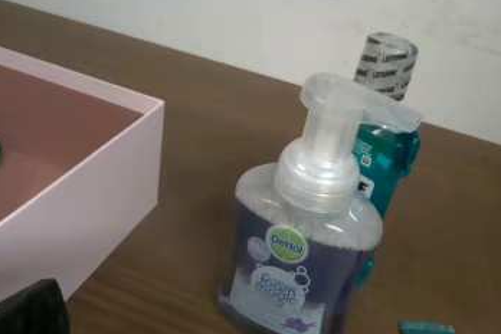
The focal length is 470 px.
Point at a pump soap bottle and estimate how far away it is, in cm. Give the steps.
Location: (308, 226)
Edge pixels: (237, 184), (379, 238)
Span in pixels = sqrt((379 - 237)^2 + (238 - 184)^2) = 152 px
True span ≈ 8.1 cm
Distance from the camera = focal length * true span / span in pixels = 470 * 8.1 / 152 = 25.0 cm
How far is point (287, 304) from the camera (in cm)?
26.2
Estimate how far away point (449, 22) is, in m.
0.57
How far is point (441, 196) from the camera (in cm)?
47.3
